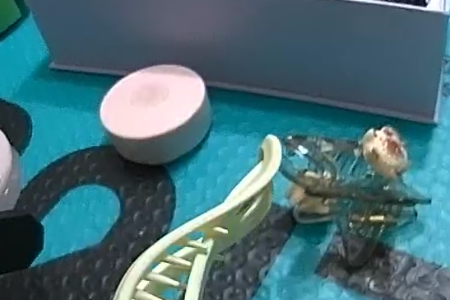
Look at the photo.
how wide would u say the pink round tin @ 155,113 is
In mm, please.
The pink round tin @ 155,113: about 48 mm.
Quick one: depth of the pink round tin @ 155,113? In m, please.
0.221 m.
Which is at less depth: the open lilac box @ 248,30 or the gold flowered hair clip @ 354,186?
Looks like the gold flowered hair clip.
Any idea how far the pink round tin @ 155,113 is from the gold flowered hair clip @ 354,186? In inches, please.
Estimated: 3.7 in.
